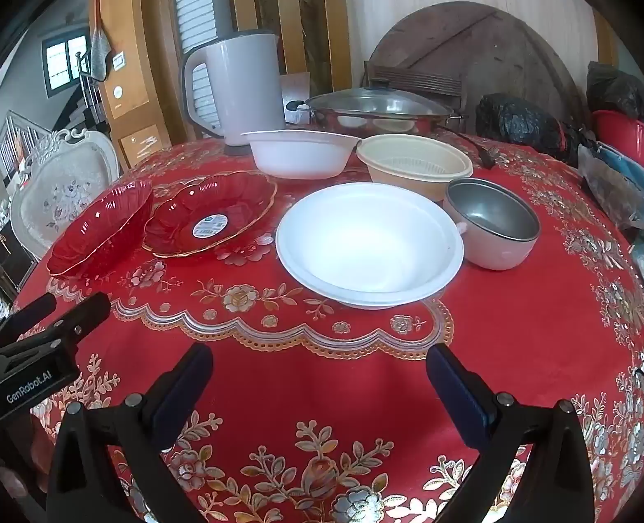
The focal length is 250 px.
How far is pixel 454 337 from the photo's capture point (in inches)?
6.45

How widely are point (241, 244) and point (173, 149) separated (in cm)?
59.9

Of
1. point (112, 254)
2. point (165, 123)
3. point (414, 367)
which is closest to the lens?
point (414, 367)

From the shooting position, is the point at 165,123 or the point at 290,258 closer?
the point at 290,258

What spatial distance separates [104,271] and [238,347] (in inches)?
8.82

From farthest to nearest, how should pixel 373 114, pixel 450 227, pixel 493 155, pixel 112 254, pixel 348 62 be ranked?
pixel 348 62 > pixel 493 155 > pixel 373 114 > pixel 112 254 > pixel 450 227

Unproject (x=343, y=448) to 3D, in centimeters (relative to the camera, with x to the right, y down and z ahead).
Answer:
(1.2, 10.7, 11.7)

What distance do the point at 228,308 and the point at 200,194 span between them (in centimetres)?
19.4

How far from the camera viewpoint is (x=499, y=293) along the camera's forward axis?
7.32 inches

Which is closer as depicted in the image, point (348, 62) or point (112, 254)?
point (112, 254)

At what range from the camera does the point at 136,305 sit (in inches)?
7.93

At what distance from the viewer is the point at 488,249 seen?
18.4 centimetres

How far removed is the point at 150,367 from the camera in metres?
0.158

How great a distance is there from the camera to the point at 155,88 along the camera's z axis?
2.399 feet

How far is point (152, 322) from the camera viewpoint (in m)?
0.188

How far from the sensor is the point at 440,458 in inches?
4.07

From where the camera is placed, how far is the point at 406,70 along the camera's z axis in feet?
2.293

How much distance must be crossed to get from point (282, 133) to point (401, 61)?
906 mm

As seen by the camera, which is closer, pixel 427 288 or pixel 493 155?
pixel 427 288

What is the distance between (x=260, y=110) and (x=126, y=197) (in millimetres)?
287

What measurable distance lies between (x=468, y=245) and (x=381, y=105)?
423 mm

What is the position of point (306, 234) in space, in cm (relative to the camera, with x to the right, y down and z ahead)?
(-1.2, -2.1, 20.2)

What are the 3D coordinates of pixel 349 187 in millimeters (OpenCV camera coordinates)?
(25, -68, 227)
